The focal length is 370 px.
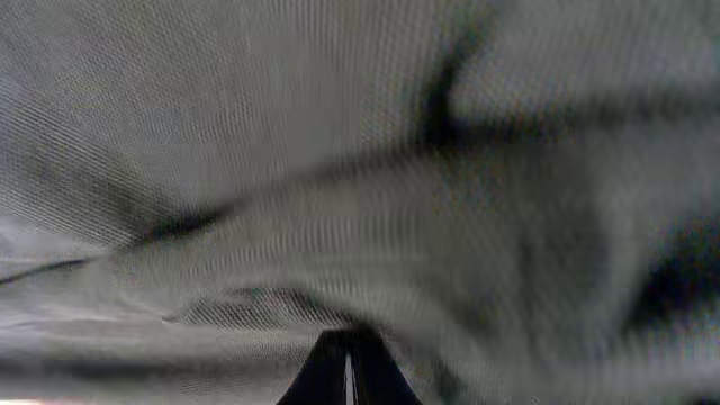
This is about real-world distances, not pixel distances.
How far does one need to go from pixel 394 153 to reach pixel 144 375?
138mm

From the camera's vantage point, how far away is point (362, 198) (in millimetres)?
78

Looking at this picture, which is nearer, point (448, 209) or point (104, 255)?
point (448, 209)

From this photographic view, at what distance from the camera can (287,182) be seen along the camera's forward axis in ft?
0.271

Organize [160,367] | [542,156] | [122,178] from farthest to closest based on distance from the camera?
[160,367] > [122,178] > [542,156]

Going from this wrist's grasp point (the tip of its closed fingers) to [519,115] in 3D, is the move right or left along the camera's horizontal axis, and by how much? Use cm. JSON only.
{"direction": "right", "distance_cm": 2.9}

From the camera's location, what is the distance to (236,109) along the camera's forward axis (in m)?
0.074

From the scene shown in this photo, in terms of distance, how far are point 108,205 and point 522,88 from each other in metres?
0.099

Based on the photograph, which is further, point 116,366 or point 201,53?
point 116,366

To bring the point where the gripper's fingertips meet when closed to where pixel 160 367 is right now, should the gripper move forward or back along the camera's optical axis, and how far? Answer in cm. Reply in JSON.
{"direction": "forward", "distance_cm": 4.4}

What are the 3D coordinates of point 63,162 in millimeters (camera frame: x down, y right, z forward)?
(-9, -70, 86)

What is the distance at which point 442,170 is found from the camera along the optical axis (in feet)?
0.233

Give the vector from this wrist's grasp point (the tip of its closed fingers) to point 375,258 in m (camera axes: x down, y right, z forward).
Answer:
(-0.022, 0.004, -0.013)

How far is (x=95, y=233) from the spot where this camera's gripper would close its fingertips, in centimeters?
7.6

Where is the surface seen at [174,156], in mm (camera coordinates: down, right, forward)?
(-10, -42, 85)

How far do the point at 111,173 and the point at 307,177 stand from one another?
50mm

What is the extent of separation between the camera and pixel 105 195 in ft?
0.301

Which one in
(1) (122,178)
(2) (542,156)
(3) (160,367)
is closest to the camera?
(2) (542,156)

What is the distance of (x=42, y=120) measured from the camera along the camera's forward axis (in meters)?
0.079

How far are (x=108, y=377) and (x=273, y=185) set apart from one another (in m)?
0.127

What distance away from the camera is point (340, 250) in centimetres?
8.2

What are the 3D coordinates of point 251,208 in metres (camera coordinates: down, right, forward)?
(0.002, -0.025, 0.087)

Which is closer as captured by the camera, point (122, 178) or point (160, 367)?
point (122, 178)

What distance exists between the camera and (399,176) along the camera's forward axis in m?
0.074

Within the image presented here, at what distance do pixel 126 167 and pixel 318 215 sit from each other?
0.161ft

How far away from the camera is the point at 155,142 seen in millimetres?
83

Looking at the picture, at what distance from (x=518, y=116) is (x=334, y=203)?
4.0 cm
